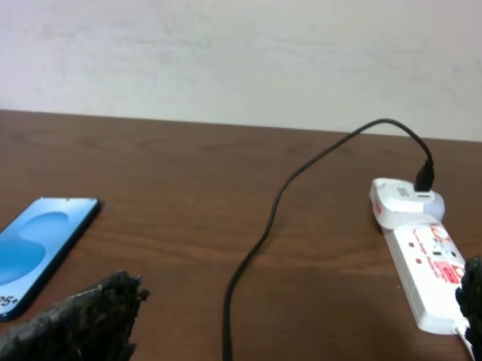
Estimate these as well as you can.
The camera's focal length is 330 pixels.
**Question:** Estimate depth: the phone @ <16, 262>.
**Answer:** I'd estimate 29.2 centimetres.

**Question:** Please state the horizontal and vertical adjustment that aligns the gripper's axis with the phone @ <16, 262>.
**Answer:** You'd move 24.8 centimetres to the left and 11.9 centimetres down.

